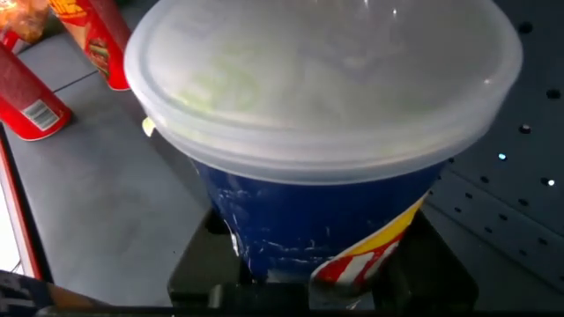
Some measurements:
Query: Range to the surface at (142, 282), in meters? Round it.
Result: 0.25
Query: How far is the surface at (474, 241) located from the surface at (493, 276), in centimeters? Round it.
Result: 3
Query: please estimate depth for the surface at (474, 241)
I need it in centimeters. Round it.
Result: 24
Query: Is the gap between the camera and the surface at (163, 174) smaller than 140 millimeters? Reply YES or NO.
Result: NO
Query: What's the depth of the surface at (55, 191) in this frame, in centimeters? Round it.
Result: 32
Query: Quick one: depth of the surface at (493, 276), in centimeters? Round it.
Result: 22
